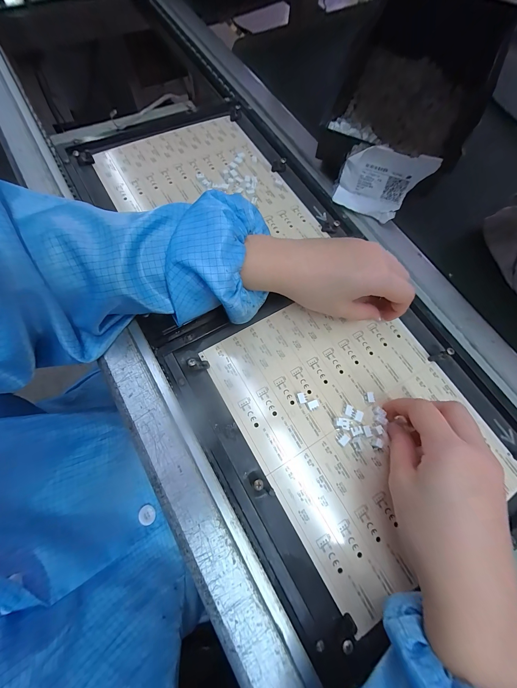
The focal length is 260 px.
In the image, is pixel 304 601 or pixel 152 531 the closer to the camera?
pixel 304 601

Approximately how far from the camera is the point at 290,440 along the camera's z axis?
24.4 centimetres

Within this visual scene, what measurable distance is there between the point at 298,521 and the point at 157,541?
7.02 inches

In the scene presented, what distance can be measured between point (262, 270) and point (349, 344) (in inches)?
5.03

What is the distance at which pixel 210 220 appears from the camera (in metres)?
0.20

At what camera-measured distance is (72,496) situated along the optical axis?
0.25m

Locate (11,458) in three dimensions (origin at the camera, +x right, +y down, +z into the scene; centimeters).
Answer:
(-19.1, 8.9, 20.5)

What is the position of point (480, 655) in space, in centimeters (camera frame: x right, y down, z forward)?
(11.2, 15.8, 13.4)

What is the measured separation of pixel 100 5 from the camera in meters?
0.50

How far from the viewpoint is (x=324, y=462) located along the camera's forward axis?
23.9cm

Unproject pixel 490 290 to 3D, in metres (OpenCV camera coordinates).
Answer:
(0.312, -0.072, 0.356)

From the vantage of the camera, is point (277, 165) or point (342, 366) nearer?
point (342, 366)

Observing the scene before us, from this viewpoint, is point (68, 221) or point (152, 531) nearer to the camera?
point (68, 221)

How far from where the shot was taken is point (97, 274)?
0.20 metres

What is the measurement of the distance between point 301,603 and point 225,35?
92.5cm

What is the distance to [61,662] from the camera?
7.22 inches

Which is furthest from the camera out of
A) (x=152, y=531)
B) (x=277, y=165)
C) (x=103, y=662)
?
(x=277, y=165)

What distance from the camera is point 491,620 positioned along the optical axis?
13.8cm

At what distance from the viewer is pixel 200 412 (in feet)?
0.81

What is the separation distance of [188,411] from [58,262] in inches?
6.18

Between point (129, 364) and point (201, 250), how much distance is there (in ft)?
0.42

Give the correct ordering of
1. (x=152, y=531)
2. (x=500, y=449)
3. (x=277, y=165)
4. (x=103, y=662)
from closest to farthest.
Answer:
(x=103, y=662) → (x=500, y=449) → (x=152, y=531) → (x=277, y=165)

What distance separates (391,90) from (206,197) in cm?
34.9
